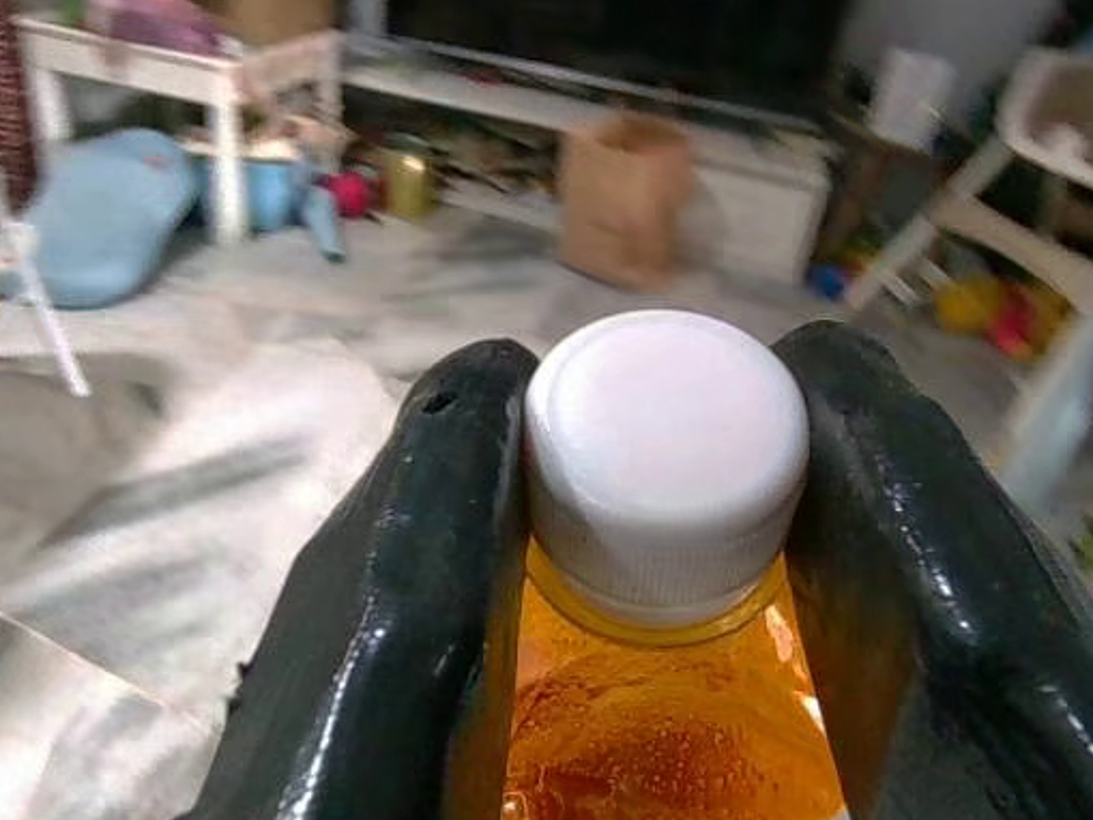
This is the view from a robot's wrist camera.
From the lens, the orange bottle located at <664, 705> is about 9 cm away.
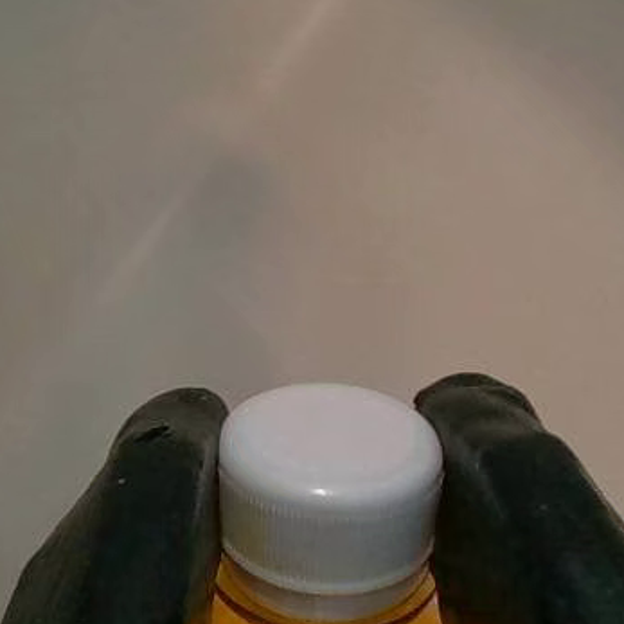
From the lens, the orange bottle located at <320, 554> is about 8 cm away.
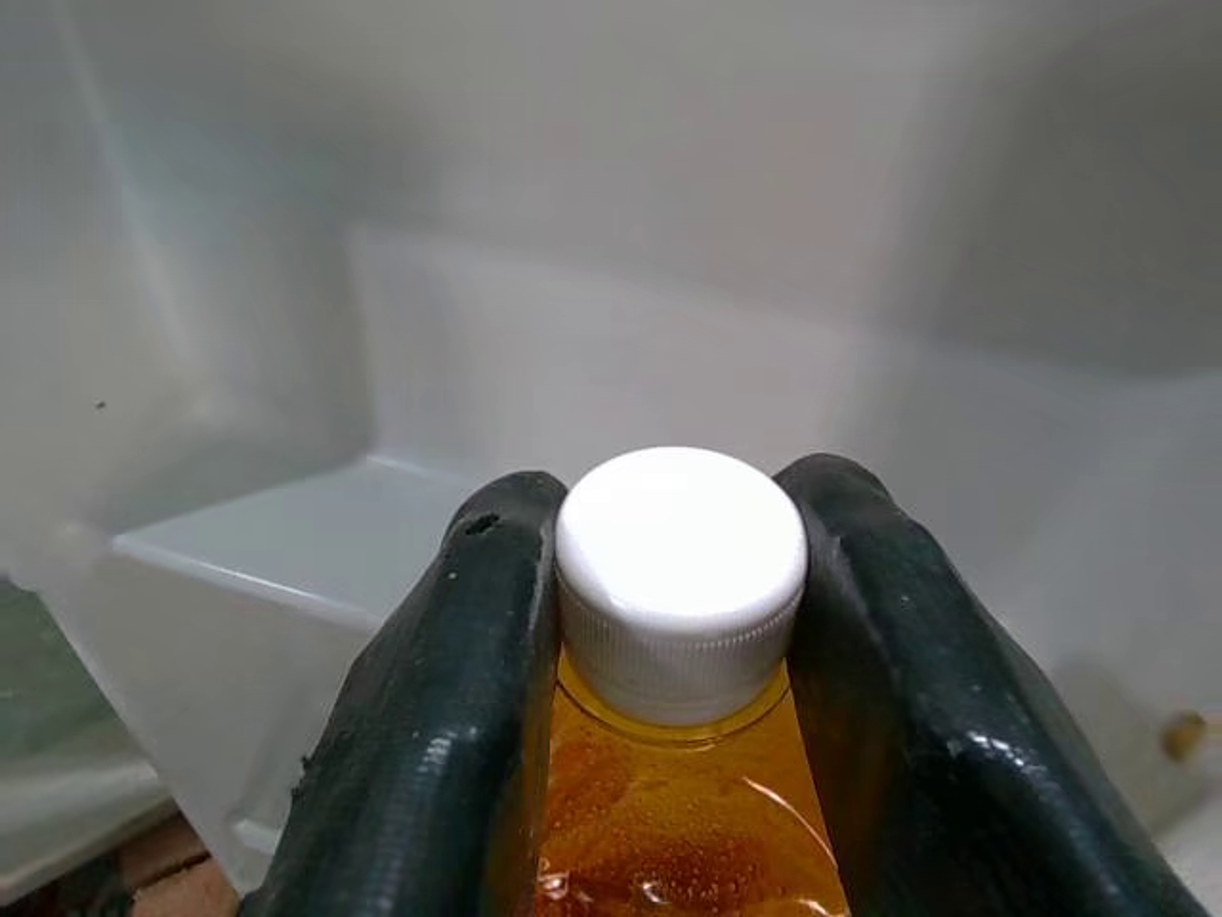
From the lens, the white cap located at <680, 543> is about 8 cm away.
